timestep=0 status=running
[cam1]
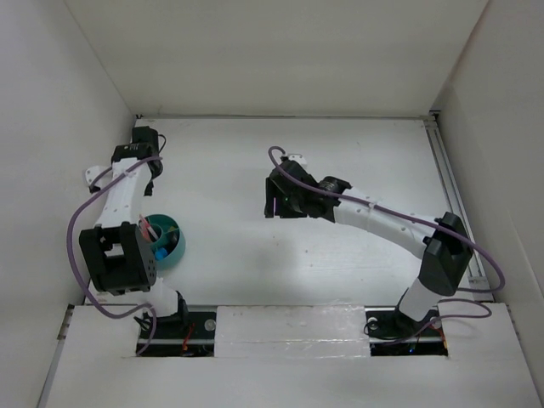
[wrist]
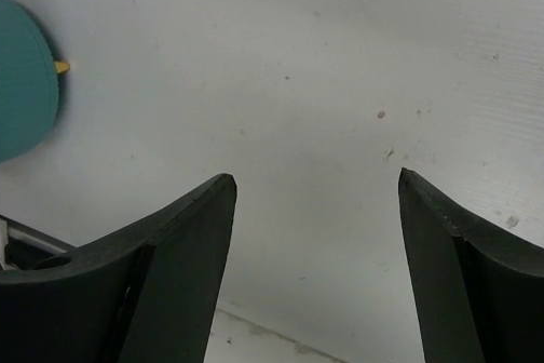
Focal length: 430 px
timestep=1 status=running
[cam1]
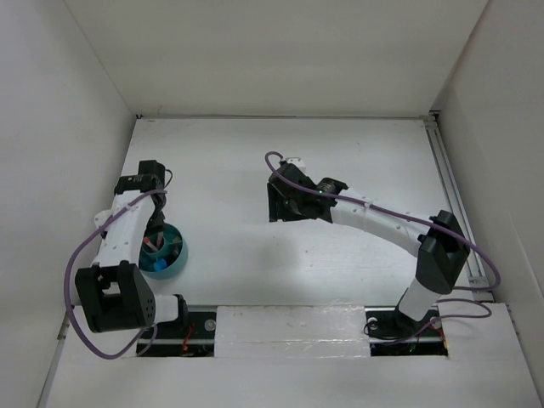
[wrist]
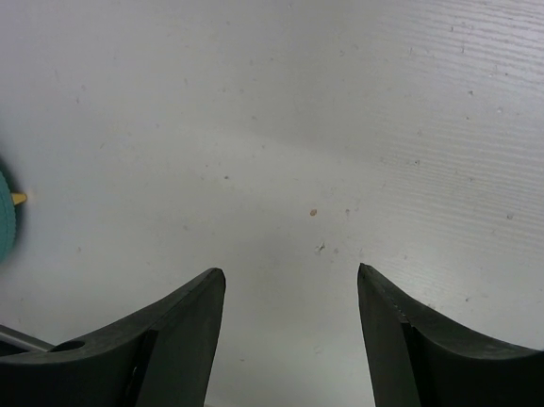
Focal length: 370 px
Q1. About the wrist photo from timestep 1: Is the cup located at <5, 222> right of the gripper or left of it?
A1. I'm going with left.

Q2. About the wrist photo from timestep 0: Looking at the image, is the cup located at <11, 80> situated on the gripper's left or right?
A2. That's left.

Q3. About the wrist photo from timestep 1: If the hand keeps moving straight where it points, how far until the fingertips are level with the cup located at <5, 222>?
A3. Approximately 130 millimetres.

